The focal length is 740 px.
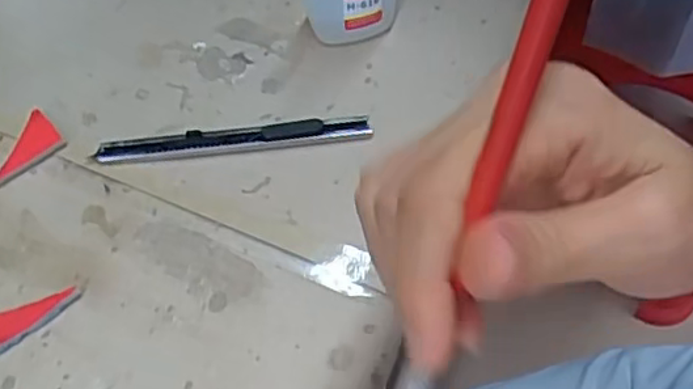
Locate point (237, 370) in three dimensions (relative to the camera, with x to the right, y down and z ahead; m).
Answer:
(-0.042, 0.069, 0.285)

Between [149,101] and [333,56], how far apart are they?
93 mm

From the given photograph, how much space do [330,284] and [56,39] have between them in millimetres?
193

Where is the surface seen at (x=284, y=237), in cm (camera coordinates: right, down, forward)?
(-2.6, 1.9, 31.5)

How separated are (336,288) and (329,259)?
13 millimetres

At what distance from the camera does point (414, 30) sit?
37.9 cm

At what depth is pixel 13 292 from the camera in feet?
0.988

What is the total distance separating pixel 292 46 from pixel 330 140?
0.208ft

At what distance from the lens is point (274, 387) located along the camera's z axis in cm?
28.2

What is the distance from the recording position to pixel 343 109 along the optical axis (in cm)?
35.2

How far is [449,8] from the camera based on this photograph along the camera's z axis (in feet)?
1.272

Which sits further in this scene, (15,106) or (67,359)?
(15,106)

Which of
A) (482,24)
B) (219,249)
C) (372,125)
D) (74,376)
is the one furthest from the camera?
(482,24)

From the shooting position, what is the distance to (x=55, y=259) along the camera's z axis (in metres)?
0.307

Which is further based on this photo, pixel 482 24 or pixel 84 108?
pixel 482 24

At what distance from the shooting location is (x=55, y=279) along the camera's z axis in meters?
0.302

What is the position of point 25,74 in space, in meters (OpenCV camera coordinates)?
(-0.154, -0.058, 0.355)

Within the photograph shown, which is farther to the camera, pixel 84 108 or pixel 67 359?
pixel 84 108

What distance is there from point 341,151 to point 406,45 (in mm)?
74

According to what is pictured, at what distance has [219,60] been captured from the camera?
368mm

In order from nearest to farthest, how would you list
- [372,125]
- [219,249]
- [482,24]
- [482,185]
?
[482,185]
[219,249]
[372,125]
[482,24]

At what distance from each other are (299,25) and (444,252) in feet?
0.770

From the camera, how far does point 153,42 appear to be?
376mm
